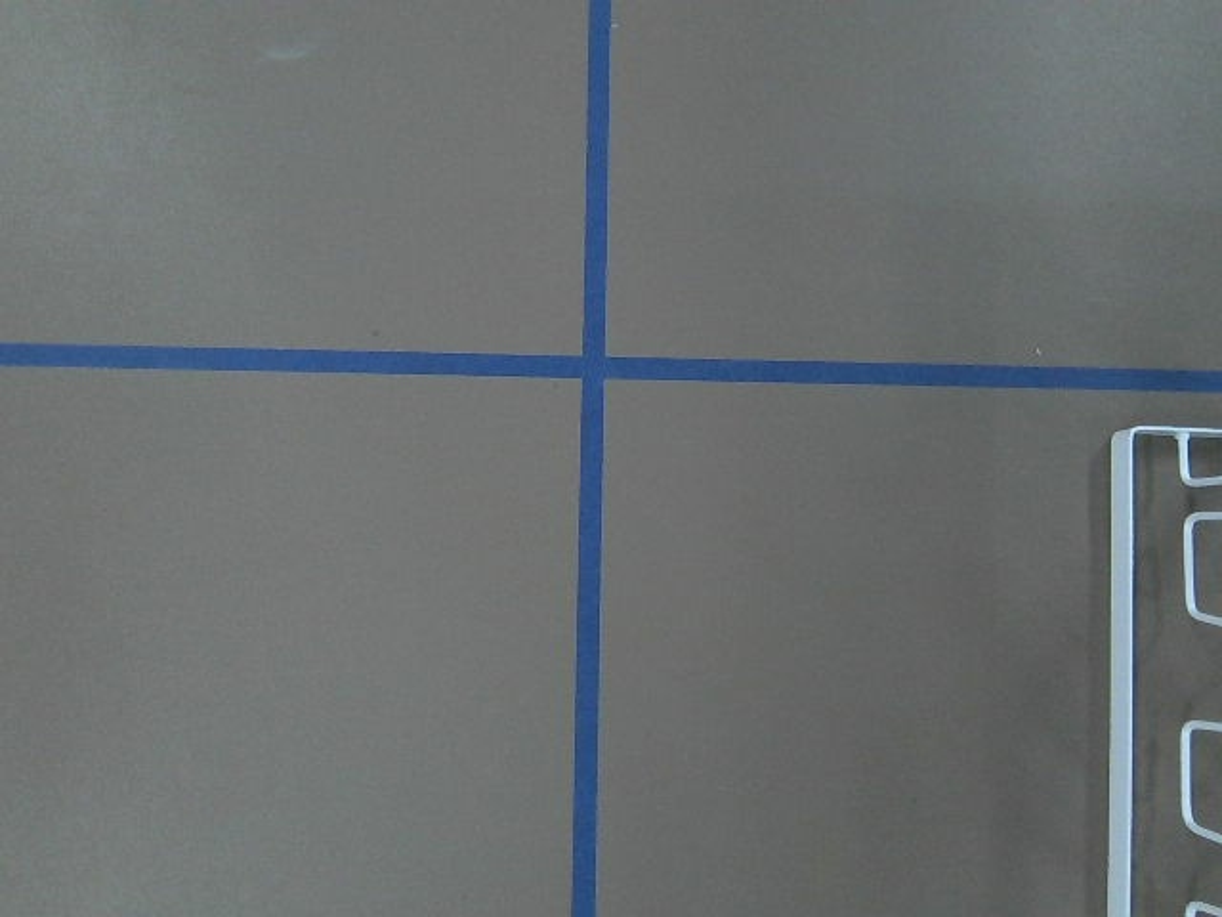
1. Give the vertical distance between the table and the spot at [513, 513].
0.0 centimeters.
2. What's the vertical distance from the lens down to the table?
39.2 centimeters.
